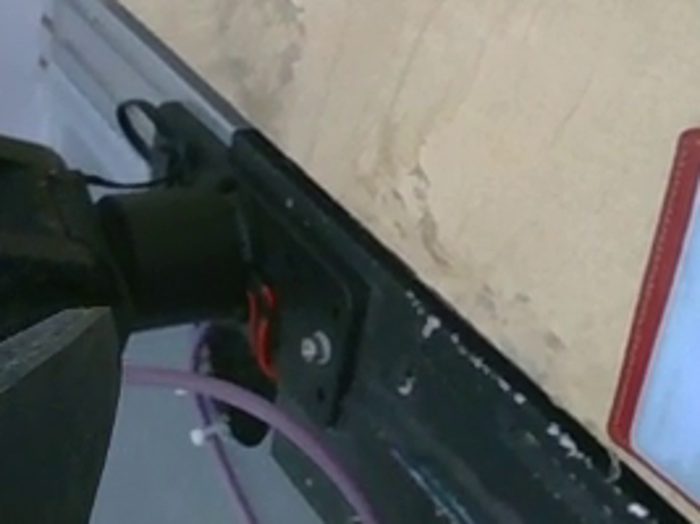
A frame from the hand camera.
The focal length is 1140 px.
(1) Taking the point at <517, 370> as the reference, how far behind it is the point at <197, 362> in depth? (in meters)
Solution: 0.208 m
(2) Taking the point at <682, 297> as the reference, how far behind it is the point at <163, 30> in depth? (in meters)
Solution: 0.302 m
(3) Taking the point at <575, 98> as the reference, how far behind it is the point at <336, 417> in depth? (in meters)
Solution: 0.142 m
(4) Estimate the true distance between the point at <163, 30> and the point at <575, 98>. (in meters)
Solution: 0.324 m
